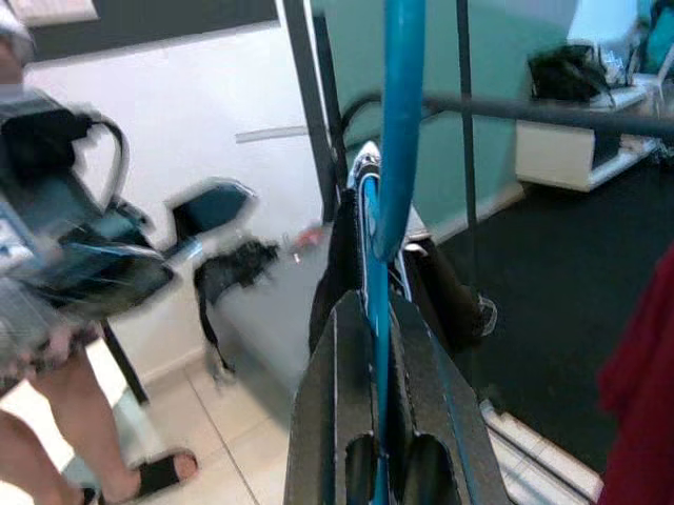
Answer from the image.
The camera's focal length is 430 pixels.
Next, the distance between the point at x=410, y=469 and the point at x=395, y=484. Give it in cm. Answer: Somewhere around 0.6 cm.
How far is the point at x=348, y=301 from where the picture was taken? Give it in cm. Answer: Somewhere near 8.9 cm.
How far away does the point at x=362, y=385 sit from the point where this was shot? Give it in cm. Answer: Approximately 7.1 cm.
Say which is more distant from the camera: the point at x=35, y=444 or the point at x=395, y=484. Answer: The point at x=35, y=444 is the more distant one.
